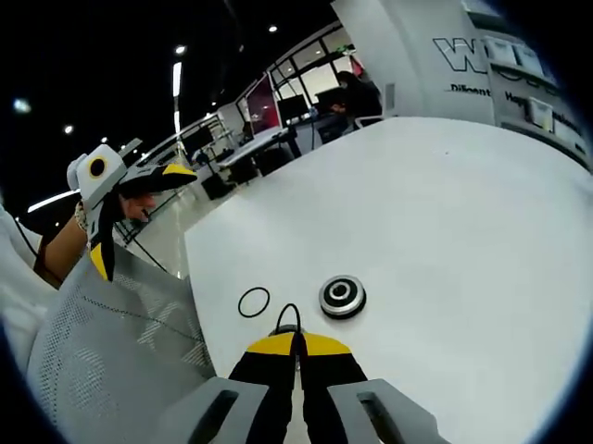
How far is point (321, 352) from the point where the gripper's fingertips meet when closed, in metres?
0.05

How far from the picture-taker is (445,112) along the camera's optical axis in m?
1.06

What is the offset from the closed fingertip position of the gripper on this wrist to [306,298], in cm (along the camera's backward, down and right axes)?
(-7.2, 0.5, 0.4)

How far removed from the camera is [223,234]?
390 mm

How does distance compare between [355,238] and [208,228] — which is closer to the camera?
[355,238]

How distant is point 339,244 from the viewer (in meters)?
0.24

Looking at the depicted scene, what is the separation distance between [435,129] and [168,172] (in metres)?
0.77

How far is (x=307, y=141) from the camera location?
1.85 metres

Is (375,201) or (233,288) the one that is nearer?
(233,288)

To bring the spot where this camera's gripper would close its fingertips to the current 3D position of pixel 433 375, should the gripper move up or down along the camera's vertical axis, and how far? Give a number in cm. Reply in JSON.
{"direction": "down", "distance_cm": 4.3}

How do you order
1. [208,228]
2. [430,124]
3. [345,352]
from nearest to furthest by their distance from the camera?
[345,352] < [208,228] < [430,124]

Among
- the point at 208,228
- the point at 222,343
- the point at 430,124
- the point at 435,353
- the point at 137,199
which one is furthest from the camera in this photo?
the point at 430,124

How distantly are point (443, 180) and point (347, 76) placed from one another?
6.377ft

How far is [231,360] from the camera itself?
163 mm

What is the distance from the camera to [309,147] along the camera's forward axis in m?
1.88

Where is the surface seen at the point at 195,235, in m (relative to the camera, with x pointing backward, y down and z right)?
(-0.451, 0.002, -0.262)

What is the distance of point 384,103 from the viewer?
1.32m

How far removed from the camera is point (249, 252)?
0.30 m

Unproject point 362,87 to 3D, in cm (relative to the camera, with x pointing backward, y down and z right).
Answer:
(-146.4, -146.7, 63.6)

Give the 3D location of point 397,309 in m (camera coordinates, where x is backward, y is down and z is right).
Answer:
(-0.149, 0.067, 0.088)

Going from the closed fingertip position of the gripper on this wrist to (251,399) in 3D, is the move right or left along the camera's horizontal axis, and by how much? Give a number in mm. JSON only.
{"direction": "left", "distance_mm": 19}

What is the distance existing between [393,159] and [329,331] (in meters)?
0.40

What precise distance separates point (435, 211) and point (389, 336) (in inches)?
7.20

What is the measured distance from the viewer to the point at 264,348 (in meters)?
0.08

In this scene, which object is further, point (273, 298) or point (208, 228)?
point (208, 228)

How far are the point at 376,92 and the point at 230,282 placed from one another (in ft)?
6.96

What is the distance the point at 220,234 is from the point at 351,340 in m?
0.34
